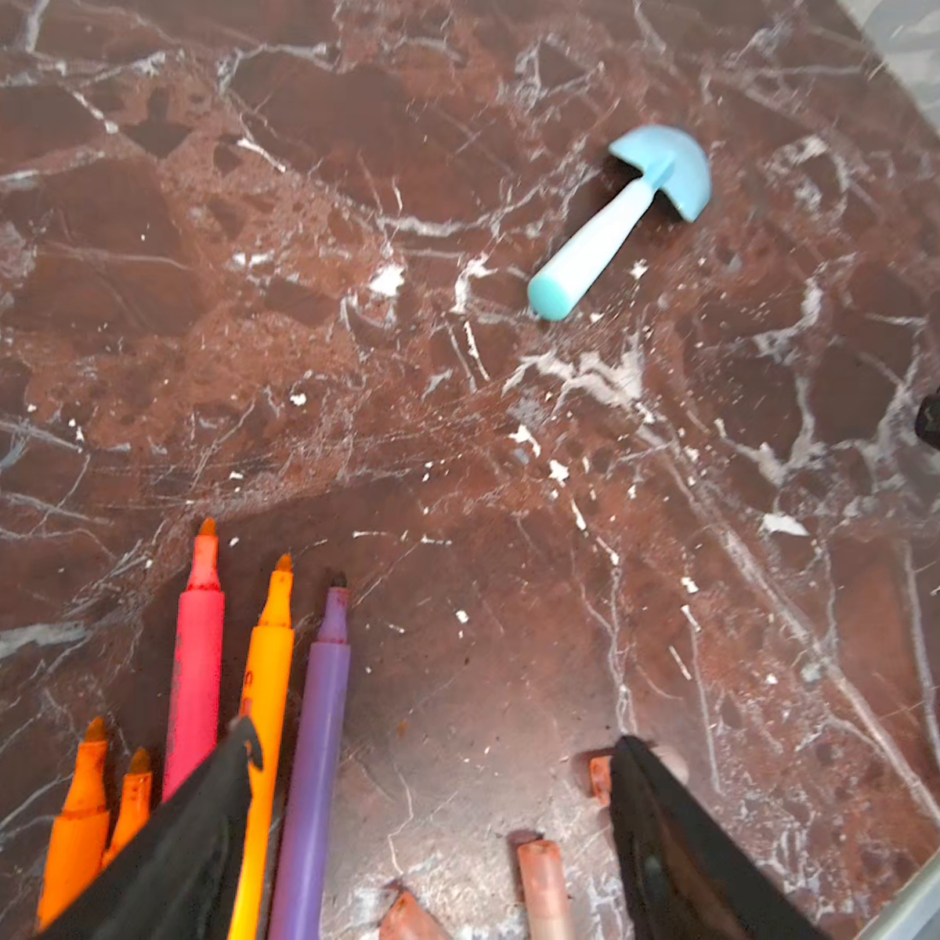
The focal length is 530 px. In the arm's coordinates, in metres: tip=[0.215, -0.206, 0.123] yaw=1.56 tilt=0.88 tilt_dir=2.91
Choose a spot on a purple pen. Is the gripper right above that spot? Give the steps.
Purple pen: pixel (316, 758)
Where the gripper would land: (343, 735)
Offset right in the picture: about -0.011 m
Offset up in the picture: about -0.005 m
Picture right, in the arm's axes = (cos(yaw), sin(yaw)) = (cos(1.56), sin(1.56)) = (0.011, 1.000)
Picture up, in the arm's axes = (-sin(yaw), cos(yaw)) = (-1.000, 0.011)
Move = offset right * picture right + offset up * picture up = -0.011 * (0.011, 1.000) + (-0.005) * (-1.000, 0.011) = (0.005, -0.011) m
New position = tip + move = (0.215, -0.206) + (0.005, -0.011) = (0.220, -0.217) m
Distance to move = sqrt(0.005^2 + (-0.011)^2) = 0.012 m
Lined up (within 0.02 m)? 0.012 < 0.02, so yes
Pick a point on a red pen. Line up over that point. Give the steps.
Red pen: pixel (200, 605)
Where the gripper would land: (343, 735)
Offset right in the picture: about -0.054 m
Offset up in the picture: about 0.041 m
Picture right, in the arm's axes = (cos(yaw), sin(yaw)) = (cos(1.56), sin(1.56)) = (0.011, 1.000)
Picture up, in the arm's axes = (-sin(yaw), cos(yaw)) = (-1.000, 0.011)
Move = offset right * picture right + offset up * picture up = -0.054 * (0.011, 1.000) + 0.041 * (-1.000, 0.011) = (-0.042, -0.054) m
New position = tip + move = (0.215, -0.206) + (-0.042, -0.054) = (0.173, -0.260) m
Distance to move = sqrt((-0.042)^2 + (-0.054)^2) = 0.068 m
Lined up already (within 0.02 m)? 0.068 >= 0.02, so no
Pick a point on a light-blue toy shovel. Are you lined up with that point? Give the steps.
Light-blue toy shovel: pixel (670, 161)
Where the gripper would land: (343, 735)
Offset right in the picture: about 0.181 m
Offset up in the picture: about 0.299 m
Picture right, in the arm's axes = (cos(yaw), sin(yaw)) = (cos(1.56), sin(1.56)) = (0.011, 1.000)
Picture up, in the arm's axes = (-sin(yaw), cos(yaw)) = (-1.000, 0.011)
Move = offset right * picture right + offset up * picture up = 0.181 * (0.011, 1.000) + 0.299 * (-1.000, 0.011) = (-0.297, 0.184) m
New position = tip + move = (0.215, -0.206) + (-0.297, 0.184) = (-0.082, -0.022) m
Distance to move = sqrt((-0.297)^2 + 0.184^2) = 0.349 m
Lined up (within 0.02 m)? 0.349 >= 0.02, so no
